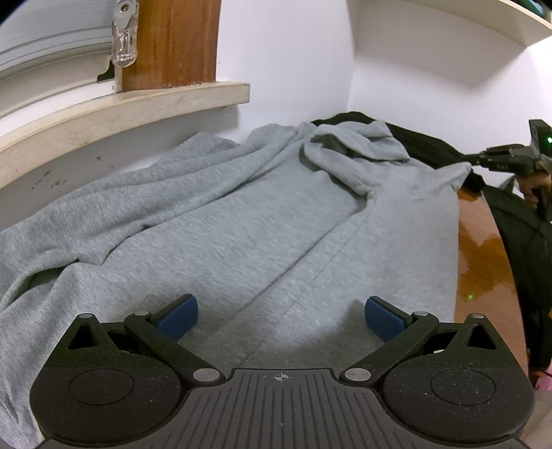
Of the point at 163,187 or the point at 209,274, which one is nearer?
the point at 209,274

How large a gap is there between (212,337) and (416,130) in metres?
0.801

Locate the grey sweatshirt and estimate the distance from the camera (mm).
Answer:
(276, 225), 227 mm

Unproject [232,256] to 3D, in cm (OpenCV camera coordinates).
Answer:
(-3.8, 1.9, 18.9)

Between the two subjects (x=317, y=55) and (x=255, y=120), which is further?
(x=317, y=55)

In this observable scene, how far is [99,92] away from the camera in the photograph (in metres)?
0.222

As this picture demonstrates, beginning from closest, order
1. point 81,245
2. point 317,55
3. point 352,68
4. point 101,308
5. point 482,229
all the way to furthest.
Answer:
point 101,308
point 81,245
point 482,229
point 317,55
point 352,68

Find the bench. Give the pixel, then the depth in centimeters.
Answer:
(480,249), 23.8 centimeters

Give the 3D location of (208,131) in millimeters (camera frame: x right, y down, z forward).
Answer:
(-100, -133, 317)

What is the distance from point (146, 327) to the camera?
0.079 metres

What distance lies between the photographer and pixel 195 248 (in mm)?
187

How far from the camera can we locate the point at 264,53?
35.3 cm

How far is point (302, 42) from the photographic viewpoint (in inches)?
16.54

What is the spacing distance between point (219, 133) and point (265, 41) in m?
0.189

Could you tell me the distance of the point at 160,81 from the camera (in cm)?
22.0

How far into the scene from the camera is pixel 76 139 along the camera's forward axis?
13.9 cm

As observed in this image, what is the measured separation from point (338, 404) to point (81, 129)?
0.744 ft

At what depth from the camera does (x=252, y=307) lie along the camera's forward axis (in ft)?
0.472

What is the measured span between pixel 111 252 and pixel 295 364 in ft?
0.521
